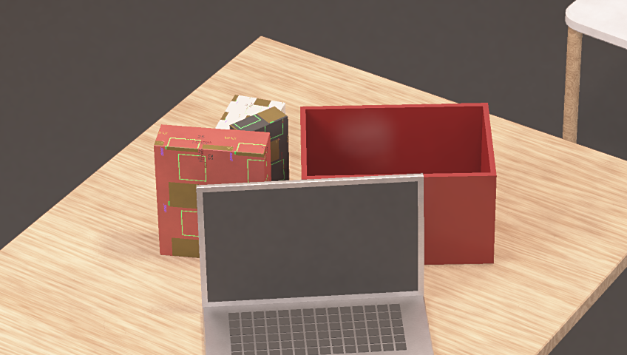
spatial distance the laptop seen at (313, 267) to the spot at (499, 327) ... 0.30 m.
the laptop seen at (313, 267) observed depth ... 4.07 m.
depth at the spot at (443, 223) ... 4.14 m.
the spot at (16, 267) range from camera ... 4.20 m.
distance from camera to the spot at (499, 327) ... 4.06 m.
